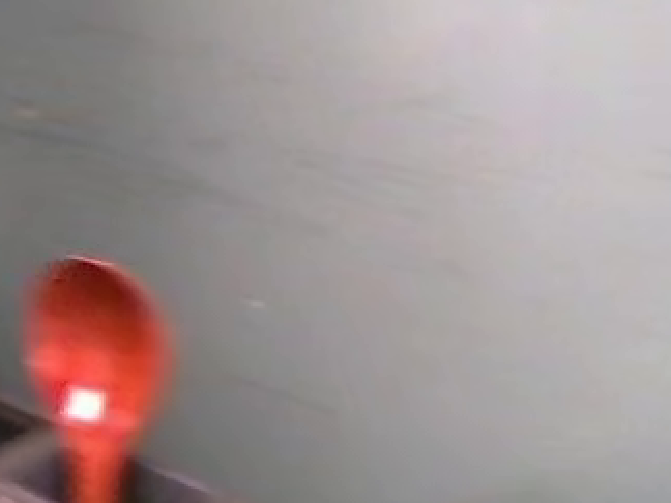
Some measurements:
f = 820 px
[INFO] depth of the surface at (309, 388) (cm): 86.1
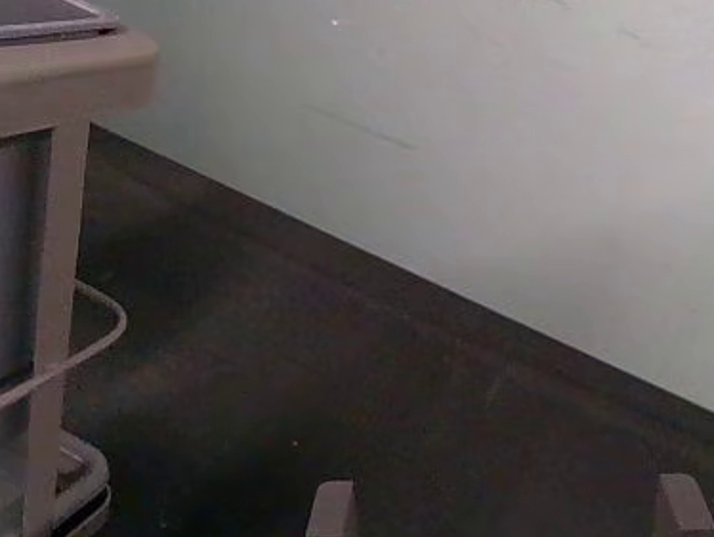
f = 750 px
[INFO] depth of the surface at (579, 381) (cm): 39.2
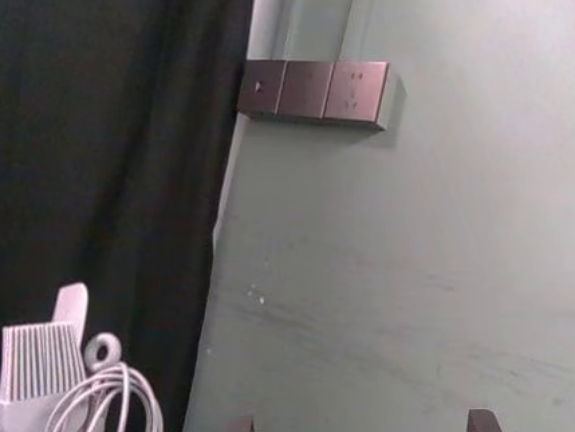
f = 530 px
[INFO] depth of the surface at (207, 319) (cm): 90.9
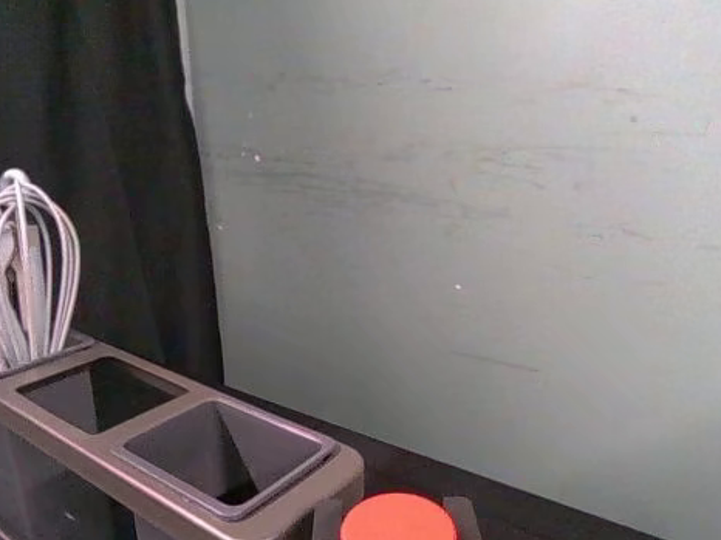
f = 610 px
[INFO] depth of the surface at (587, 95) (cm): 62.6
